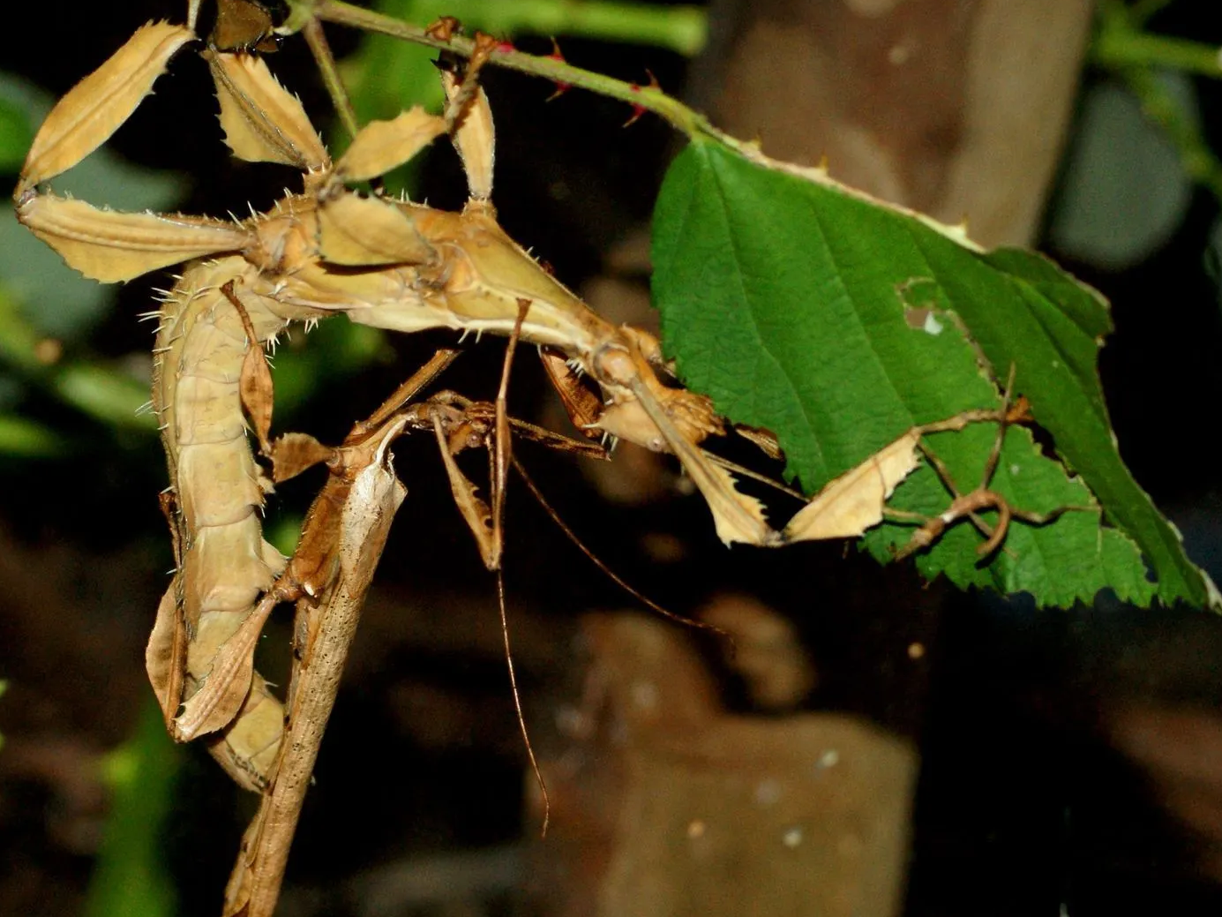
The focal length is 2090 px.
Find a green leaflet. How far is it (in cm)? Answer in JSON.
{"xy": [902, 361], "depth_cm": 23.6}
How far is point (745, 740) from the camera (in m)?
0.291
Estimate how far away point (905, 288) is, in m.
0.234
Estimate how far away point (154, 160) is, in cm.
34.1
